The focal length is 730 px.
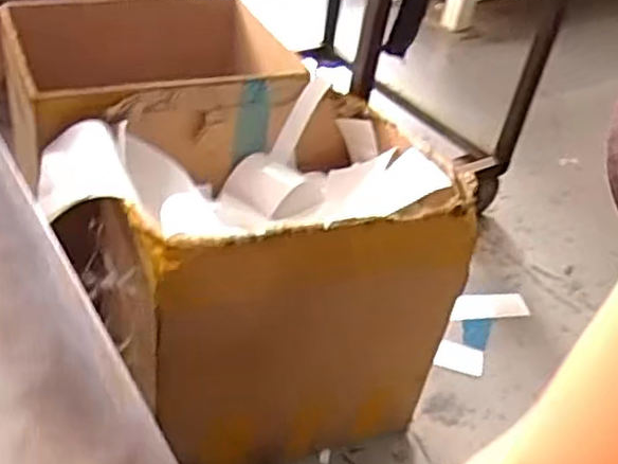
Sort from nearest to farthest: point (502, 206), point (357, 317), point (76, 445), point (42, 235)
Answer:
1. point (76, 445)
2. point (42, 235)
3. point (357, 317)
4. point (502, 206)

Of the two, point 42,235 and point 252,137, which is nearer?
point 42,235

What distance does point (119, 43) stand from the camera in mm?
1640

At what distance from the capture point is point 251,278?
102.9cm

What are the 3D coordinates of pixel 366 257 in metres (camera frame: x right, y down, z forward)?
(0.081, 0.038, 1.108)

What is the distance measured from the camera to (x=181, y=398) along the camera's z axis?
1.125 meters

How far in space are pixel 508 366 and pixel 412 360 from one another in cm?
40.7

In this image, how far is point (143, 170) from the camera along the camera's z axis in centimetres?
134.3

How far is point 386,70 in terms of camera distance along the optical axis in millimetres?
2911

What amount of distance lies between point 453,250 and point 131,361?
53.4 centimetres

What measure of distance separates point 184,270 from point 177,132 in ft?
1.395

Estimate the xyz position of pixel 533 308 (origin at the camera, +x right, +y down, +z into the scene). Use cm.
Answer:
(52.4, 18.0, 181.9)

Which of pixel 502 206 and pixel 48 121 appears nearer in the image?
pixel 48 121

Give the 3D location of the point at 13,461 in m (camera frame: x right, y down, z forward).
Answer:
(-0.186, 0.144, 0.448)

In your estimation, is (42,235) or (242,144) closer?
(42,235)

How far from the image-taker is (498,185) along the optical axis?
2.052 metres

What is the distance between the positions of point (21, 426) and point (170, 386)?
64.1cm

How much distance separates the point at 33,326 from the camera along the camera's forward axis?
53.7cm

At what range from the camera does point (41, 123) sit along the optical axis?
47.97 inches

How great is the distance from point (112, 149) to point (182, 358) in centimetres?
39.3

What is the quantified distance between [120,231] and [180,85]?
31.1 cm

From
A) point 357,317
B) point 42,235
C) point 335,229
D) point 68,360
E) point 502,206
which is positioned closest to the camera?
point 68,360

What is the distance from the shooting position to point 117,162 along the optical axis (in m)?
1.242
